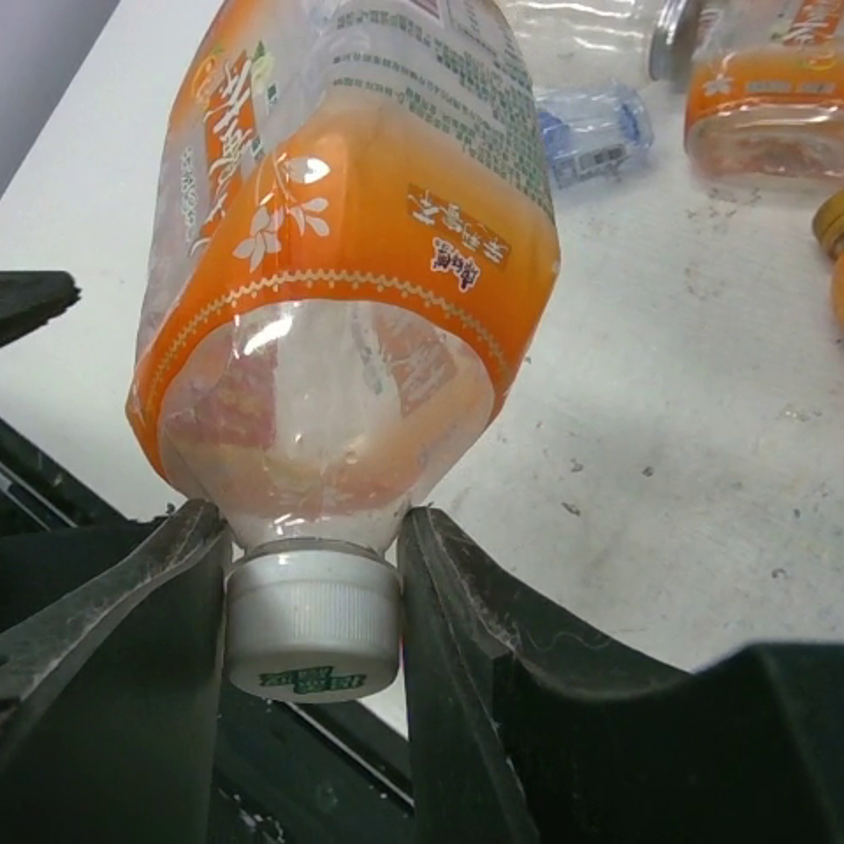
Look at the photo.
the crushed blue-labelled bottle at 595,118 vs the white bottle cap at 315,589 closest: white bottle cap
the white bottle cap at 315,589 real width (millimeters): 27
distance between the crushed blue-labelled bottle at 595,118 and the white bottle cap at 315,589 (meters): 0.42
